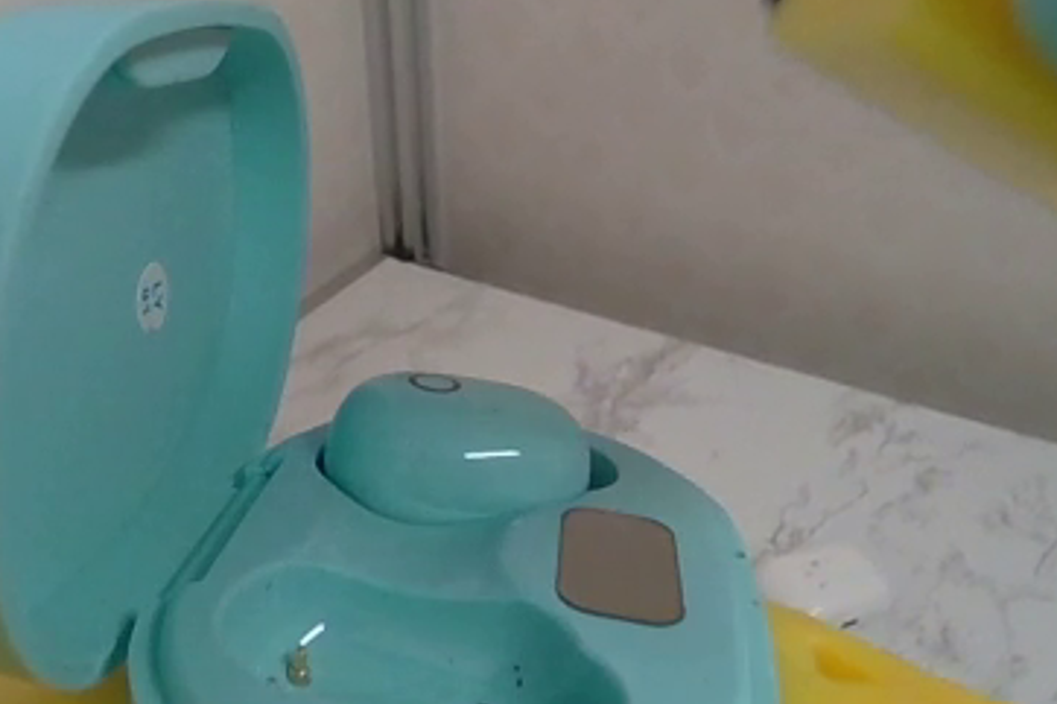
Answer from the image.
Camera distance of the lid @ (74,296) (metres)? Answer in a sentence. In camera coordinates, the lid @ (74,296) has a depth of 0.074 metres.
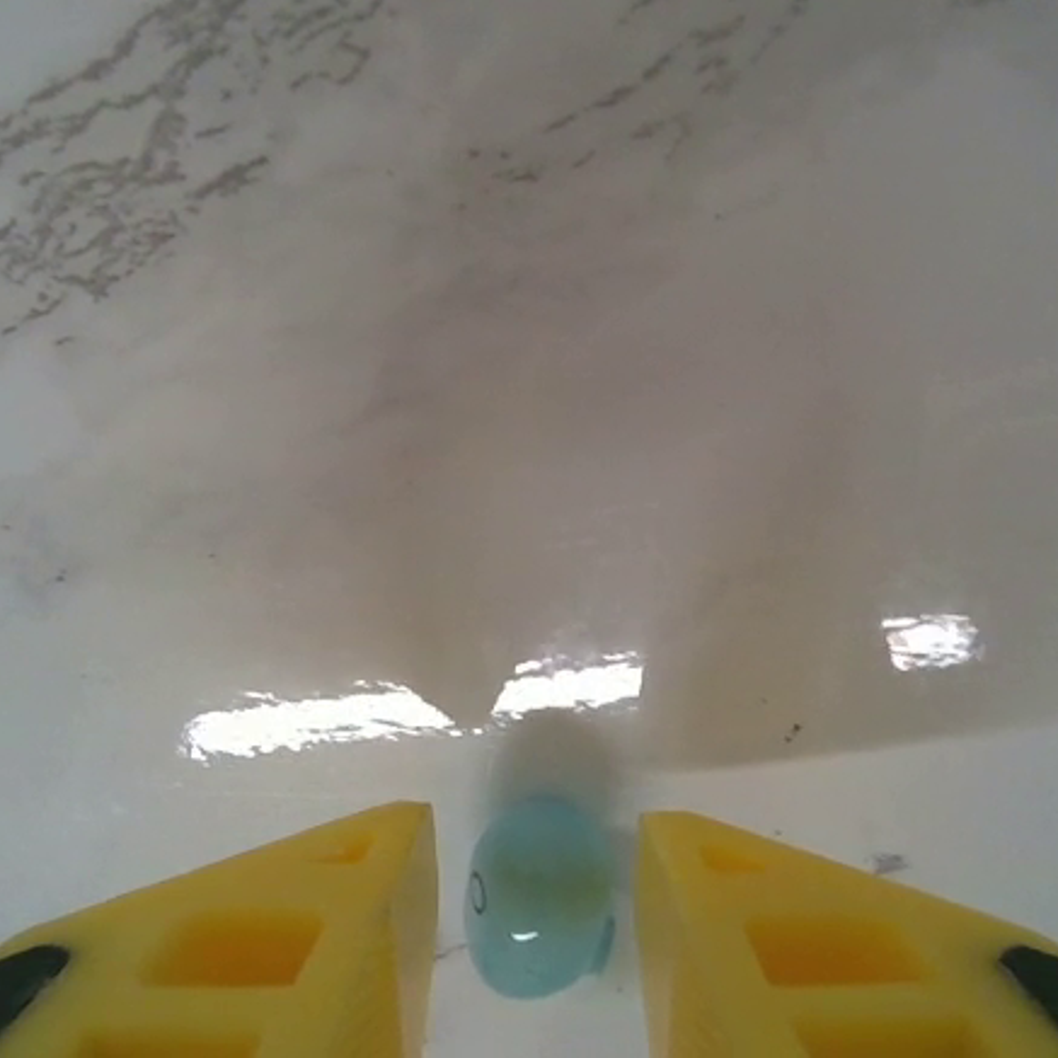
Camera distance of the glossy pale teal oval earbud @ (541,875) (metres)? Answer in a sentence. In camera coordinates, the glossy pale teal oval earbud @ (541,875) has a depth of 0.096 metres.
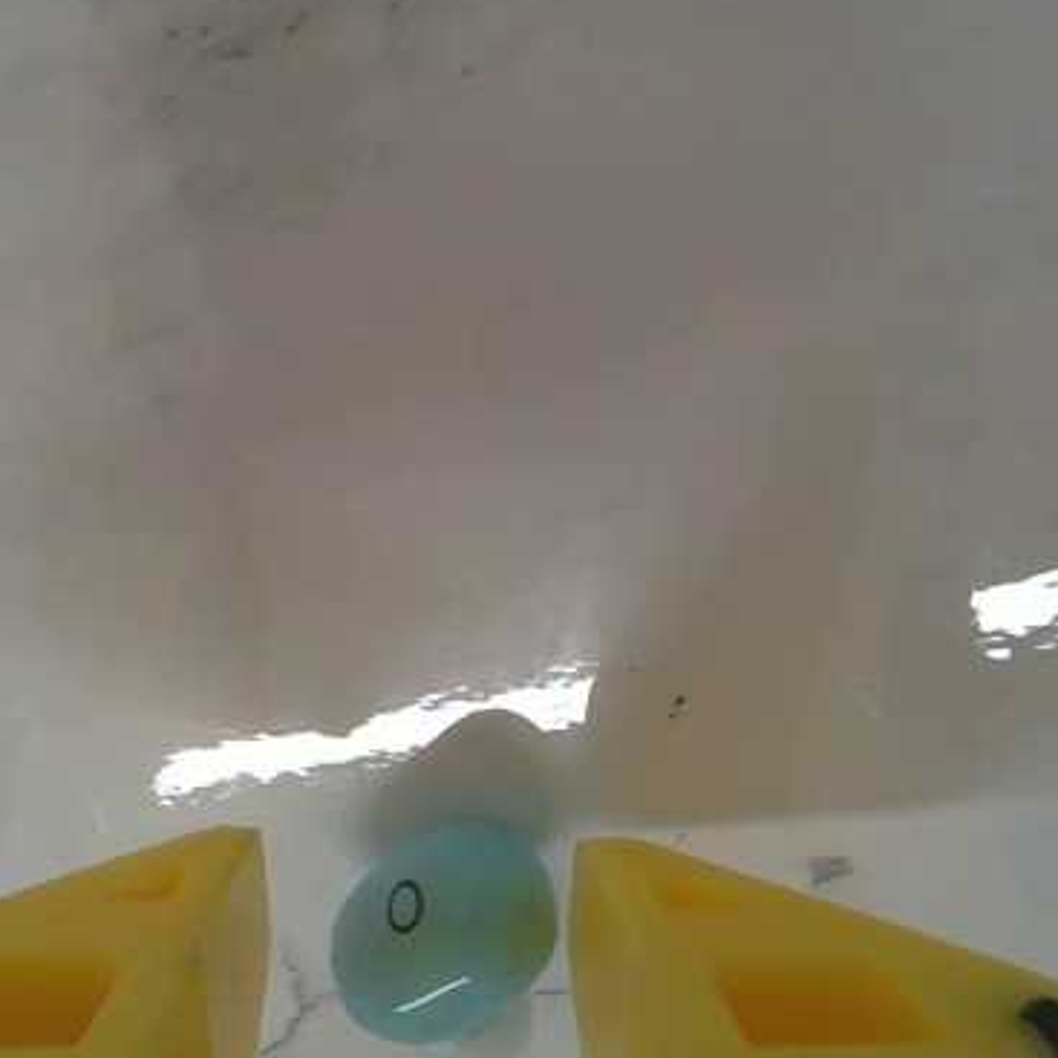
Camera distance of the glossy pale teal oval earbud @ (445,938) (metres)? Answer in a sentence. In camera coordinates, the glossy pale teal oval earbud @ (445,938) has a depth of 0.095 metres.
